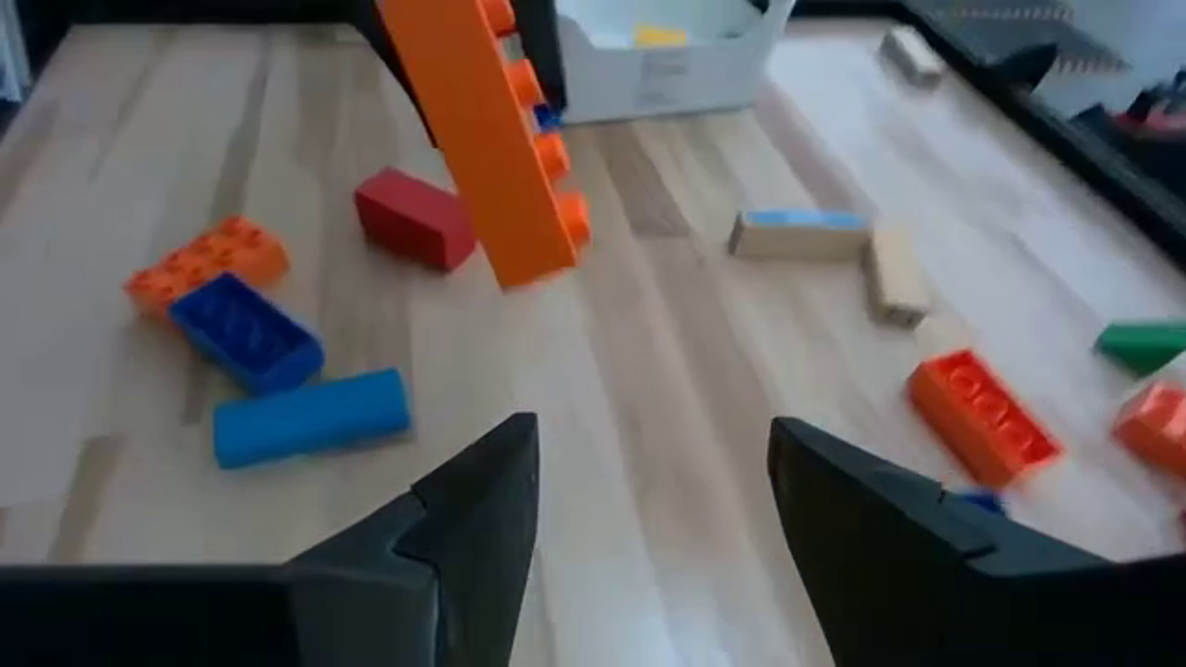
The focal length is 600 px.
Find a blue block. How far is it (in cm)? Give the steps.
Location: (306, 419)
Edges: (302, 389), (315, 450)
Span in pixels = sqrt((315 - 302)^2 + (450 - 389)^2) = 62 px
Physical span ≈ 2.7 cm
Depth = focal length * physical span / span in pixels = 600 * 2.7 / 62 = 26.1 cm
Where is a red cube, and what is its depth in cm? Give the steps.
Location: (414, 215)
Edges: (400, 254), (429, 186)
Span in pixels = sqrt((429 - 400)^2 + (254 - 186)^2) = 74 px
Physical span ≈ 4.0 cm
Depth = focal length * physical span / span in pixels = 600 * 4.0 / 74 = 32.4 cm
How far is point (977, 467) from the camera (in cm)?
27.4
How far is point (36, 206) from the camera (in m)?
0.326
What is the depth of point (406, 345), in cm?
29.4
